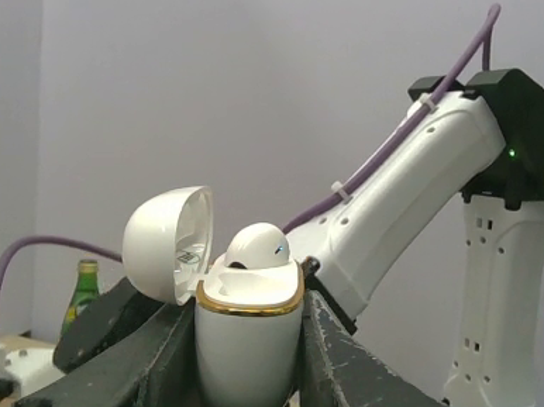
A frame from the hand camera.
Q: Is the spot at pixel (298,341) nearer to the camera than the spot at pixel (419,361), or the other way round? Tell me briefly.
A: Looks like the spot at pixel (298,341).
Q: What distance is the spot at pixel (131,296) from the camera at? Tell me briefly.
A: Somewhere near 0.297 metres.
Q: Compute the depth of the spot at pixel (262,299) in camera coordinates. Tell me briefly.
A: The spot at pixel (262,299) sits about 0.113 metres away.
Q: In terms of distance from the camera, does the spot at pixel (76,355) exceed the spot at pixel (303,330)? True or false?
A: true
Q: Estimate how far from the lens the spot at pixel (357,402) is. Tell me briefly.
A: Maybe 0.076 metres.
Q: Compute the norm of the vector from the spot at pixel (303,330) to the spot at pixel (76,355). Tell me briefly.
A: It comes to 0.202 metres.
